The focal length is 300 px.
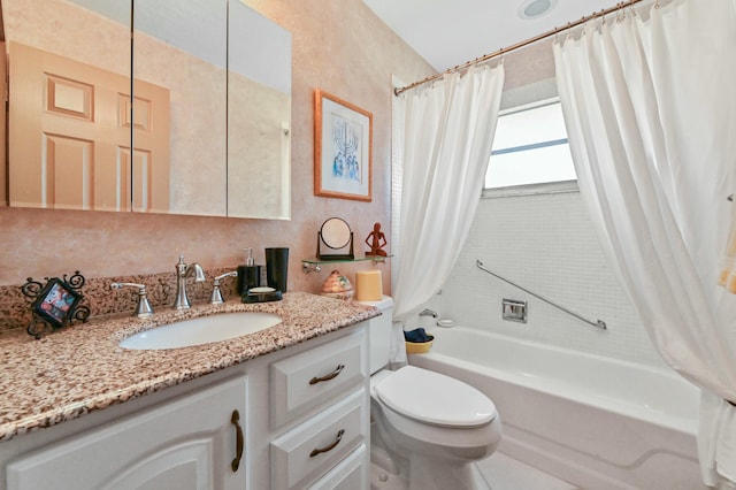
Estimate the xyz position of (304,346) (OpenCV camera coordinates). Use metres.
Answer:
(-0.17, 0.28, 0.81)

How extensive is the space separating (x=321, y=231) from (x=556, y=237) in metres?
1.69

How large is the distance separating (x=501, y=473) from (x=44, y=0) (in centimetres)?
251

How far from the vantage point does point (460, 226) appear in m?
1.69

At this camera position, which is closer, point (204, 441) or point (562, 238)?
point (204, 441)

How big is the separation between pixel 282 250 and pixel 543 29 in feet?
7.24

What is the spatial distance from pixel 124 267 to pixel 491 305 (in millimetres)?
2338

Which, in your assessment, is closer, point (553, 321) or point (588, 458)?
point (588, 458)

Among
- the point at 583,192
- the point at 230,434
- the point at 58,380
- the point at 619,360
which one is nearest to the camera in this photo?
the point at 58,380

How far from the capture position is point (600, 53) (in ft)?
4.14

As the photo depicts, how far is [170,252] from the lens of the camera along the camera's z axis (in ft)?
3.49

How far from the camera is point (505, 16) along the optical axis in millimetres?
1831

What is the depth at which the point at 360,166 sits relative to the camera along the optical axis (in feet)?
5.96

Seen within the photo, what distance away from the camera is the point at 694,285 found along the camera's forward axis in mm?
1021

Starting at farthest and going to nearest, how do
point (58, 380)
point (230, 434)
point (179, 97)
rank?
point (179, 97)
point (230, 434)
point (58, 380)

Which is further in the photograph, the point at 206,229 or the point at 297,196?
the point at 297,196

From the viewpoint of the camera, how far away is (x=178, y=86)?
1054mm

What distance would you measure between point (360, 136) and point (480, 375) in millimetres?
1546

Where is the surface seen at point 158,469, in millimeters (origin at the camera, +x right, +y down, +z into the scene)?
(-380, 407, 537)

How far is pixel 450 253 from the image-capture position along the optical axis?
172 cm

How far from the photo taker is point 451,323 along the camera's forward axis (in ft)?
8.10

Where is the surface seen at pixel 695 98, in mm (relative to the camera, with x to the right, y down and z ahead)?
(1167, -523, 1058)

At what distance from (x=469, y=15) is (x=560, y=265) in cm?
175
